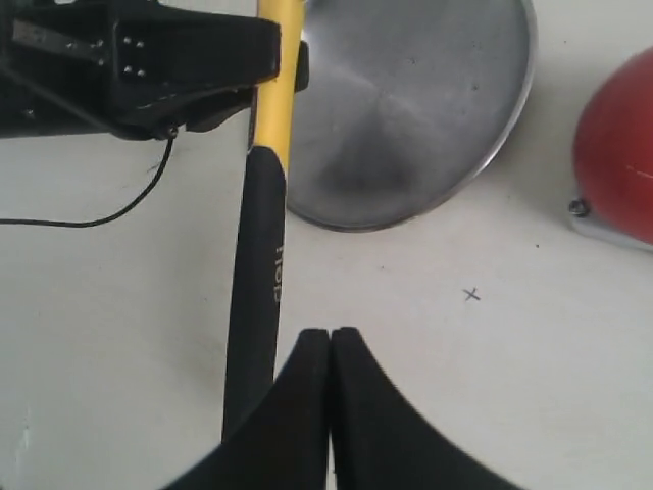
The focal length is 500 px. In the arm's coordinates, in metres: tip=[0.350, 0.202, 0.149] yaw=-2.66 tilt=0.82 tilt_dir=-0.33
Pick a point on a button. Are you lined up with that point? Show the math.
Button: pixel (617, 153)
Spot straight below the gripper: (518, 349)
Error right in the picture ≈ 0.055 m
Error up in the picture ≈ 0.077 m
Picture right, in the arm's axes = (cos(yaw), sin(yaw)) = (cos(-2.66), sin(-2.66)) = (-0.886, -0.463)
Picture up, in the arm's axes = (-sin(yaw), cos(yaw)) = (0.463, -0.886)
Move = error right · picture right + error up · picture up = 0.055 · (-0.886, -0.463) + 0.077 · (0.463, -0.886) = (-0.013, -0.094) m
New position = tip + move = (0.350, 0.202) + (-0.013, -0.094) = (0.337, 0.108) m
Distance to move = √((-0.013)² + (-0.094)²) = 0.095 m
Lined up (within 0.02 m)? 0.095 ≥ 0.02, so no
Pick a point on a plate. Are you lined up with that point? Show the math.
Plate: pixel (429, 92)
Spot straight below the gripper: (518, 349)
Error right in the picture ≈ -0.047 m
Error up in the picture ≈ 0.154 m
Picture right, in the arm's axes = (cos(yaw), sin(yaw)) = (cos(-2.66), sin(-2.66)) = (-0.886, -0.463)
Picture up, in the arm's axes = (-sin(yaw), cos(yaw)) = (0.463, -0.886)
Move = error right · picture right + error up · picture up = -0.047 · (-0.886, -0.463) + 0.154 · (0.463, -0.886) = (0.113, -0.115) m
New position = tip + move = (0.350, 0.202) + (0.113, -0.115) = (0.463, 0.087) m
Distance to move = √(0.113² + (-0.115)²) = 0.161 m
Lined up (within 0.02 m)? 0.161 ≥ 0.02, so no
